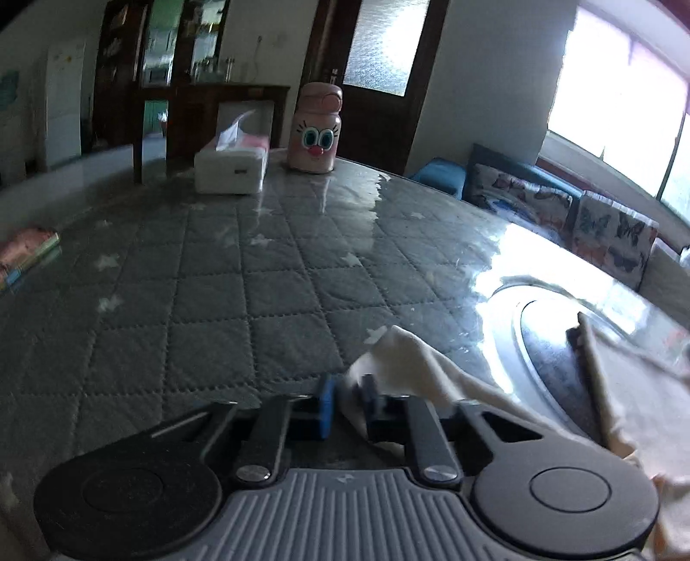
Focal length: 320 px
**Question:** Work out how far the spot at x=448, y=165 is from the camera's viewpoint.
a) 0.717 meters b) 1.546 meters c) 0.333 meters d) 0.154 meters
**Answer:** b

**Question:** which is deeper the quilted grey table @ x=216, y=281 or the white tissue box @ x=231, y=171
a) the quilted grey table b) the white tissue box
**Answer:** b

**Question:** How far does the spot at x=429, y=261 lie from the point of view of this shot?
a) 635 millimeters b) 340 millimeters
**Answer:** b

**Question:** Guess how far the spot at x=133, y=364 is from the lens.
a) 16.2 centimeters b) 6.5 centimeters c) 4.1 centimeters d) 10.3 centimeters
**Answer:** a

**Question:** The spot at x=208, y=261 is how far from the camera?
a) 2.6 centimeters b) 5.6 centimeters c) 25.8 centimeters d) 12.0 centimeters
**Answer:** c

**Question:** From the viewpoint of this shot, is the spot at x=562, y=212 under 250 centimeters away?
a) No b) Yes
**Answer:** b

